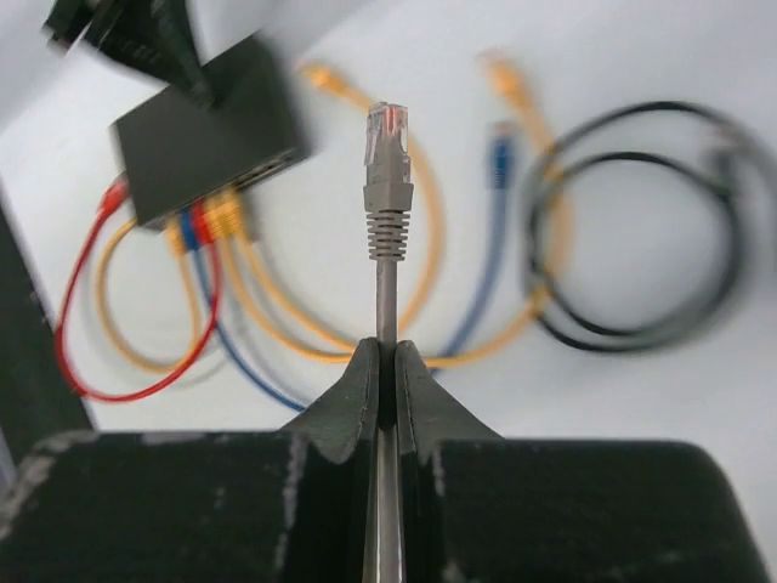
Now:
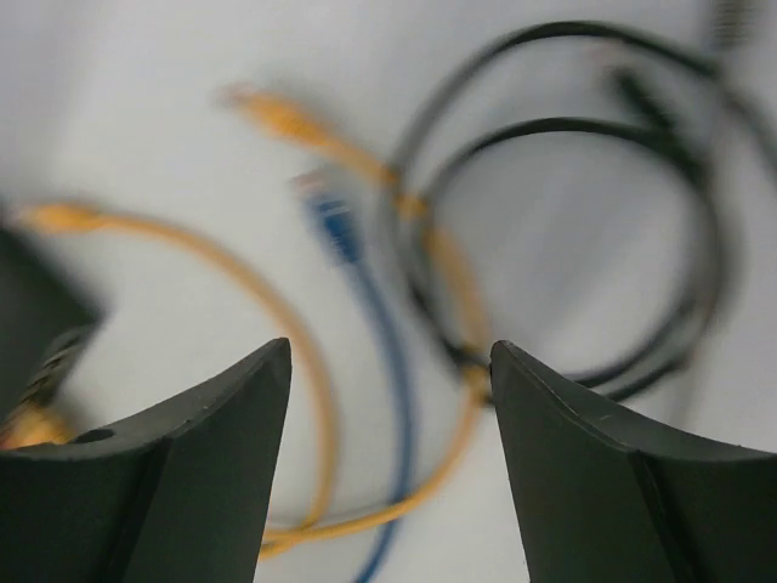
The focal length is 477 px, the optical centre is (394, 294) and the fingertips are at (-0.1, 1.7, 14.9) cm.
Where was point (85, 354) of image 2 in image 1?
[284, 171]
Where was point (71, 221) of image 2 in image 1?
[327, 83]
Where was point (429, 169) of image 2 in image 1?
[577, 156]
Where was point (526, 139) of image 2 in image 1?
[644, 164]
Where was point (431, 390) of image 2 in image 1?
[507, 291]
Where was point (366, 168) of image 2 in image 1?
[539, 138]
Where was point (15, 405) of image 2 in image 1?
[226, 181]
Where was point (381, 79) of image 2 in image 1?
[578, 90]
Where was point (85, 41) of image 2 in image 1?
out of view
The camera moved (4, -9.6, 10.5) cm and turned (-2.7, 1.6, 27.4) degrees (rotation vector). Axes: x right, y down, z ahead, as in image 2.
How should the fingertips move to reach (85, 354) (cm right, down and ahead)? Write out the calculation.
Match in image 1: (284, 171)
Lens distortion: small
With the camera's turn undone = (284, 171) rotated by (2.7, -1.6, -27.4) degrees = (219, 216)
Shift in y = 216 - 354 = -138 px
Pixels from centre = 216 - 294 = -78 px
Depth = (focal length * move down - pixels from centre * move ahead) / shift = (477 * (-9.6) - (-78) * 10.5) / (-138) = (-4579.2 - (-819)) / (-138) = -3760.2 / (-138) = 27.2 cm
Right of the camera: about -17.9 cm
Down from the camera: about 3.5 cm
Offset = (right, down, depth) - fingertips = (-17.9, 3.5, 27.2) - (-0.1, 1.7, 14.9) = (-17.8, 1.8, 12.3) cm
If I closed now, would that point be between the fingertips? no
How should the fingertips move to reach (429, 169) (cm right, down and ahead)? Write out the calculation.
Match in image 1: (577, 156)
Lens distortion: small
With the camera's turn undone = (577, 156) rotated by (2.7, -1.6, -27.4) degrees = (476, 66)
Shift in y = 66 - 169 = -103 px
Pixels from centre = 66 - 294 = -228 px
Depth = (focal length * move down - pixels from centre * move ahead) / shift = (477 * (-9.6) - (-228) * 10.5) / (-103) = (-4579.2 - (-2394)) / (-103) = -2185.2 / (-103) = 21.2 cm
Right of the camera = (x - centre x) * depth / focal length = (429 - 394) * 21.2 / 477 = 1.6 cm
Down from the camera = (y - centre y) * depth / focal length = (169 - 294) * 21.2 / 477 = -5.6 cm
Offset = (right, down, depth) - fingertips = (1.6, -5.6, 21.2) - (-0.1, 1.7, 14.9) = (1.7, -7.3, 6.3) cm
If I closed now, would that point be between the fingertips? no
